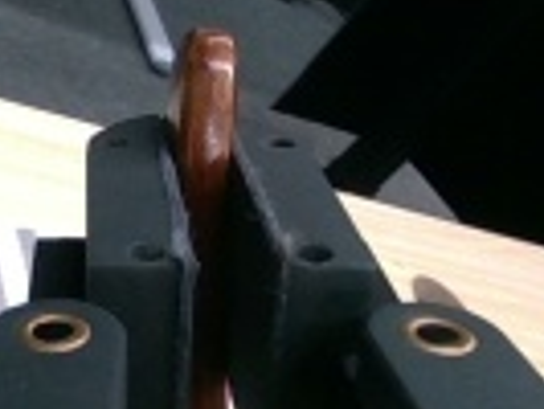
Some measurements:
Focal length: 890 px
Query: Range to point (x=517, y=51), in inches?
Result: 71.1 in.
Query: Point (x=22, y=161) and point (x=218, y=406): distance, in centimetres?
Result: 33.0 cm.
